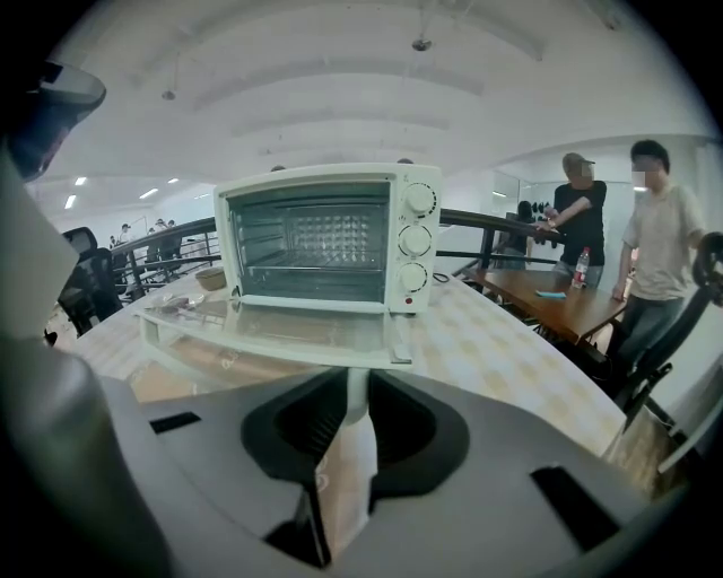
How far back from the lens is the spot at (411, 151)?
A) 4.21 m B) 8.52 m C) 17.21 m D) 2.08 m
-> A
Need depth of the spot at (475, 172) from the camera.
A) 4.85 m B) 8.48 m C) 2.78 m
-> C
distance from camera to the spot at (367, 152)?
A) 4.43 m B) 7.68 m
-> A
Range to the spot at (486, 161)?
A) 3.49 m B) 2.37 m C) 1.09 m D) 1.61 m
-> B
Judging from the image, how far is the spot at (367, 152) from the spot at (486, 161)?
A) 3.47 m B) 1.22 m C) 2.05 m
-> A
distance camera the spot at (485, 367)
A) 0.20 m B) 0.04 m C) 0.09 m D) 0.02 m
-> A
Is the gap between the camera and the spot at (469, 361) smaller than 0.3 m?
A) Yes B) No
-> A
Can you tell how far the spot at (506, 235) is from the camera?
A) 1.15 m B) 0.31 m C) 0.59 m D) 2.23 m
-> D
